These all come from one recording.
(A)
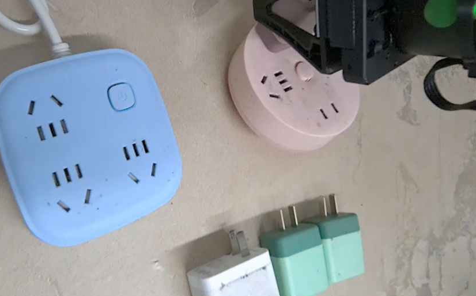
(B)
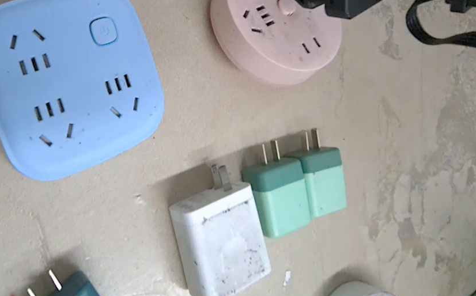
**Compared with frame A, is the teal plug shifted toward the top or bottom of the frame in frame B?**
top

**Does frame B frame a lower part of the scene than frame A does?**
yes

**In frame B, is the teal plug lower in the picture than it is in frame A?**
no

